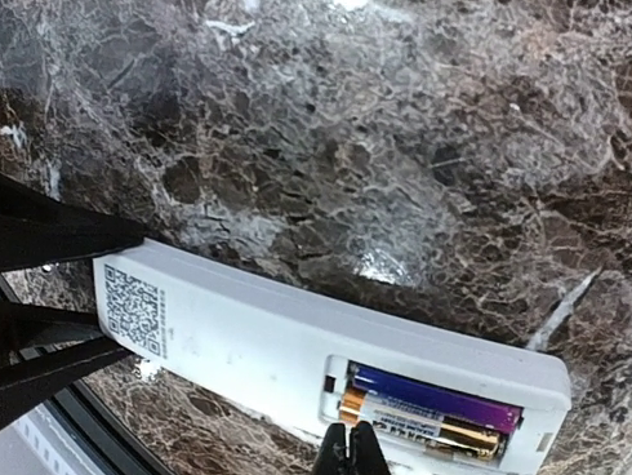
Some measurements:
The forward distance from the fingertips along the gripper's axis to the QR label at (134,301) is 0.040 m.
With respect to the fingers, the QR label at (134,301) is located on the left.
